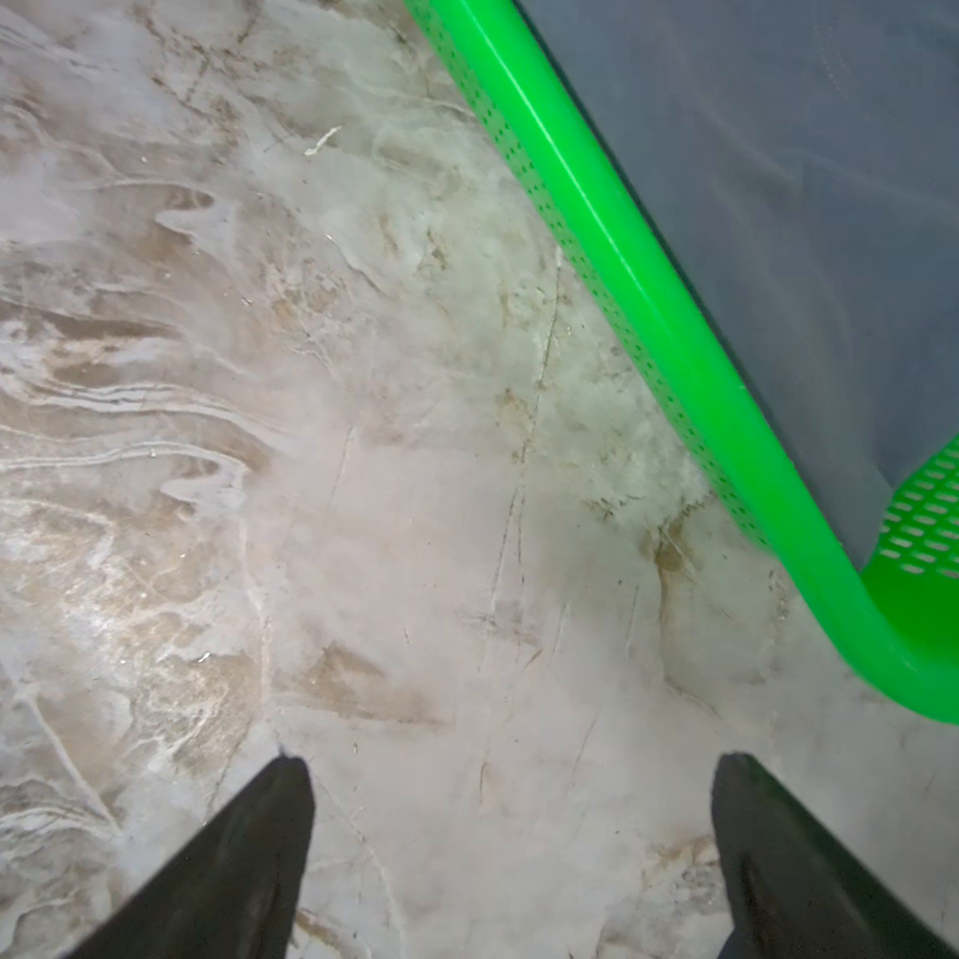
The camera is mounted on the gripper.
the green basket at (674, 332) depth along approach from the fingertips ... 8 centimeters
lateral gap from the gripper to the slate grey t-shirt at (880, 207) ... 13 centimeters right
the slate grey t-shirt at (880, 207) vertical misalignment, end effector frame ... 8 centimeters up
the green basket at (674, 332) left-right relation to gripper ... right
axial distance tip to the slate grey t-shirt at (880, 207) ... 15 centimeters
